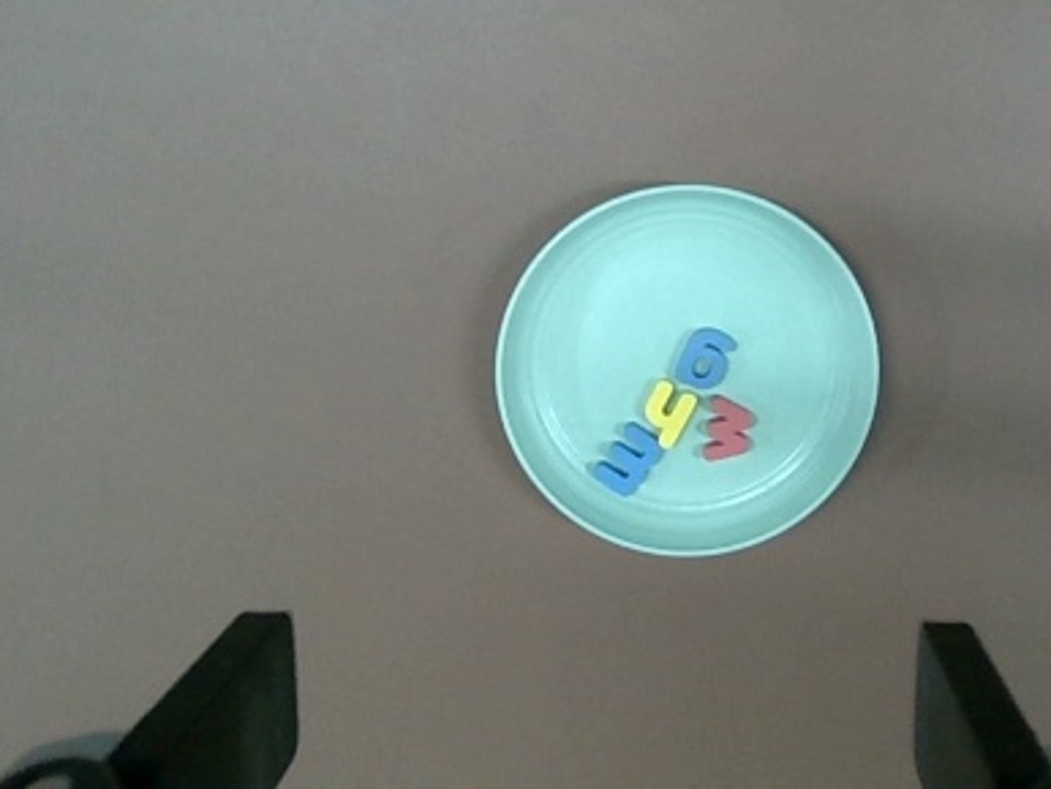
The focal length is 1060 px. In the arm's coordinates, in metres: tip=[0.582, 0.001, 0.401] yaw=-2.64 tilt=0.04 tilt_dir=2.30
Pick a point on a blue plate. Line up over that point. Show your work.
Blue plate: pixel (687, 344)
Spot straight below the gripper: (649, 294)
Gap right in the picture ≈ 0.019 m
Gap up in the picture ≈ -0.028 m
Picture right, in the arm's axes = (cos(yaw), sin(yaw)) = (cos(-2.64), sin(-2.64)) = (-0.877, -0.481)
Picture up, in the arm's axes = (-sin(yaw), cos(yaw)) = (0.481, -0.877)
Move = gap right × picture right + gap up × picture up = 0.019 × (-0.877, -0.481) + (-0.028) × (0.481, -0.877) = (-0.030, 0.015) m
Goal = tip + move = (0.582, 0.001) + (-0.030, 0.015) = (0.552, 0.016) m
Length of the move = √((-0.030)² + 0.015²) = 0.034 m
Already lined up (within 0.02 m)? 0.034 ≥ 0.02, so no
